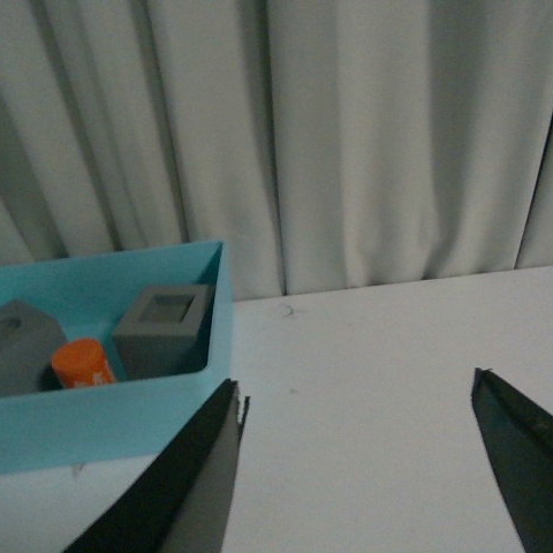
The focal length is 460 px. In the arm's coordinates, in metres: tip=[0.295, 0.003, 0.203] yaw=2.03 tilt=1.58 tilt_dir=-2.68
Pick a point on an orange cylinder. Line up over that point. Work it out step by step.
Orange cylinder: at (81, 365)
Going straight down, the gripper lands: below the image
Error right in the image ~ -0.239 m
Error up in the image ~ 0.260 m
Image right, in the arm's axes = (cos(yaw), sin(yaw)) = (cos(2.03), sin(2.03)) = (-0.443, 0.896)
Image up, in the arm's axes = (-sin(yaw), cos(yaw)) = (-0.896, -0.443)
Move = error right * image right + error up * image up = -0.239 * (-0.443, 0.896) + 0.260 * (-0.896, -0.443) = (-0.127, -0.329) m
New position = tip + move = (0.295, 0.003) + (-0.127, -0.329) = (0.168, -0.326) m
Length of the move = sqrt((-0.127)**2 + (-0.329)**2) = 0.353 m
Lined up already (within 0.02 m)? 0.353 >= 0.02, so no
